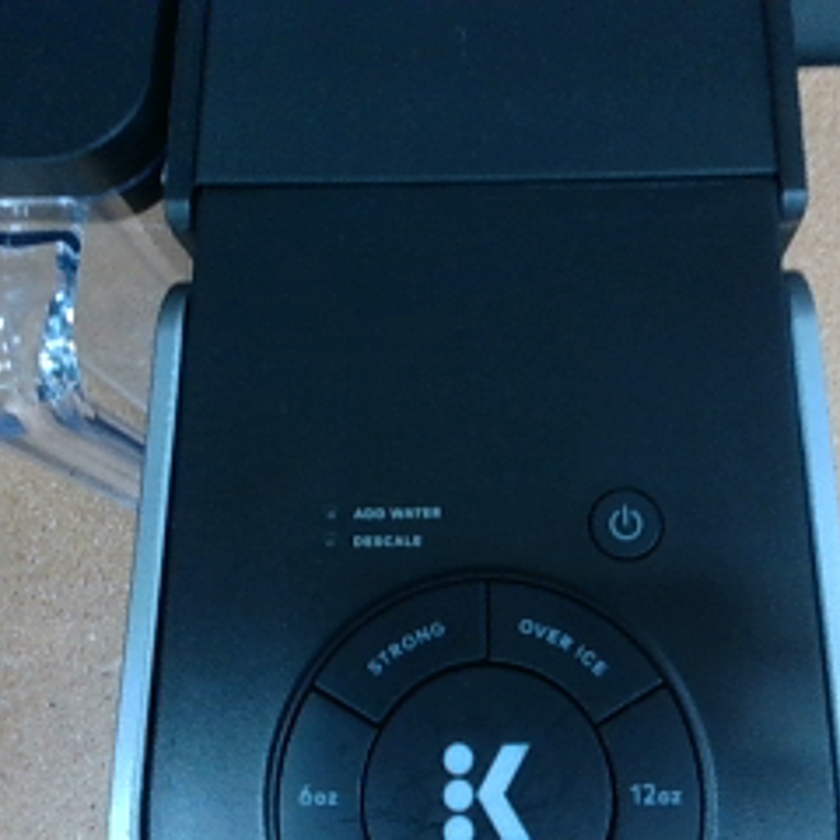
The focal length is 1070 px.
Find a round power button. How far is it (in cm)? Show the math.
Position in the image: (624, 523)
Endpoints: (626, 491), (626, 558)
Apparent size = 558 - 491 = 67 px
Actual size ~ 1.1 cm
Depth = focal length * actual size / apparent size = 1070 * 1.1 / 67 = 17.6 cm
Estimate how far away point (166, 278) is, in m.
0.266
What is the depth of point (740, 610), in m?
0.175
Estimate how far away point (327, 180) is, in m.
0.202
